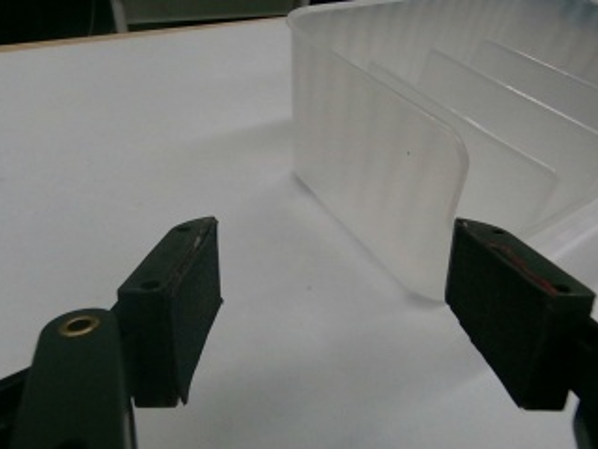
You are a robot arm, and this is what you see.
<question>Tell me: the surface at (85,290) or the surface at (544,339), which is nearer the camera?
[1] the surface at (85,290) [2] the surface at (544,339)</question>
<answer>[2] the surface at (544,339)</answer>
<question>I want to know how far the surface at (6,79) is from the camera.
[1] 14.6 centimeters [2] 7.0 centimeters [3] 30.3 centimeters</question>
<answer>[3] 30.3 centimeters</answer>
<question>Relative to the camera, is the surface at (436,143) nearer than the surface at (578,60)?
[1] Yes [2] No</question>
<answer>[1] Yes</answer>
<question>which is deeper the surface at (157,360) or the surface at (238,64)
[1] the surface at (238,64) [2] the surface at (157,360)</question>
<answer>[1] the surface at (238,64)</answer>
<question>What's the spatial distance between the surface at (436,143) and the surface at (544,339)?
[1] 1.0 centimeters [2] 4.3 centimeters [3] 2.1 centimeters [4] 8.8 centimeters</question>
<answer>[4] 8.8 centimeters</answer>
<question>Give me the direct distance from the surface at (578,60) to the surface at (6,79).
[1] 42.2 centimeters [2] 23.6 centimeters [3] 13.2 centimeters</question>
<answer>[1] 42.2 centimeters</answer>
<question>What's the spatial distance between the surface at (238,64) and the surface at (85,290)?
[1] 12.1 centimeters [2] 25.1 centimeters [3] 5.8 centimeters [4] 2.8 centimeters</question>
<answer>[2] 25.1 centimeters</answer>
